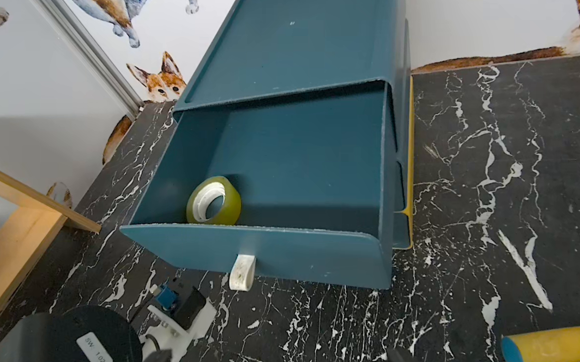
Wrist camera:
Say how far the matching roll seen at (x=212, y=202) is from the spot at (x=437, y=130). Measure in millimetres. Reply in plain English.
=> The vector from the matching roll seen at (x=212, y=202) to the spot at (x=437, y=130) has a length of 330 millimetres.
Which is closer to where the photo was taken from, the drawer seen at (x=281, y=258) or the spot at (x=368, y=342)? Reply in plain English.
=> Checking the drawer seen at (x=281, y=258) against the spot at (x=368, y=342), the one with less depth is the drawer seen at (x=281, y=258).
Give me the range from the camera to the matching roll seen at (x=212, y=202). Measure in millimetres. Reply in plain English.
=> Along the camera's viewing axis, the matching roll seen at (x=212, y=202) is 307 millimetres out.
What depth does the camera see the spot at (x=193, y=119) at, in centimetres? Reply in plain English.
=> The z-distance from the camera to the spot at (x=193, y=119) is 31.5 centimetres.
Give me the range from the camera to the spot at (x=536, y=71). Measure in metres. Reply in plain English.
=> In camera coordinates, the spot at (x=536, y=71) has a depth of 0.464 metres.
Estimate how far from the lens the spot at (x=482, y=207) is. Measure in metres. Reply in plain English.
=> From where the picture was taken, the spot at (x=482, y=207) is about 0.382 metres away.
